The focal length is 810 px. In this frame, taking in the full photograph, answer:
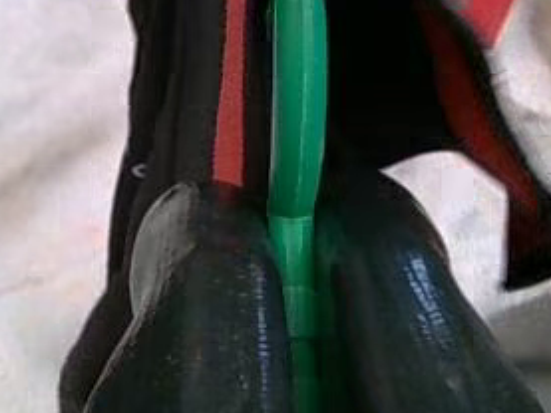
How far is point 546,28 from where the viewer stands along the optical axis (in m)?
1.264

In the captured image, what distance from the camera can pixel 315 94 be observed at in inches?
3.22

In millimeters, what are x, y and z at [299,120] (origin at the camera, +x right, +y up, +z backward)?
(2, 9, -82)

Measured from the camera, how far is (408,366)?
2.46 inches

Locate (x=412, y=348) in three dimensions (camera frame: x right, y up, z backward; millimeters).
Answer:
(10, -11, -64)

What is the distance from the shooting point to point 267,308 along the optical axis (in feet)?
0.223

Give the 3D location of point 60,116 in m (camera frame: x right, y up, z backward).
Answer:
(-0.271, 0.114, -0.992)

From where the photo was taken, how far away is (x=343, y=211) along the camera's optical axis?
0.266ft

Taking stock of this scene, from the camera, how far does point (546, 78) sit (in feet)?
3.970

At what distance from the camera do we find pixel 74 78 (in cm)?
102.5

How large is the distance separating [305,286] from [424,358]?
0.018m

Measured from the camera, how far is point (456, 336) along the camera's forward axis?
0.066 metres

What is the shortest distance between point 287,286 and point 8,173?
36.13 inches

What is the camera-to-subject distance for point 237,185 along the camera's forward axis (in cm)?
8.8
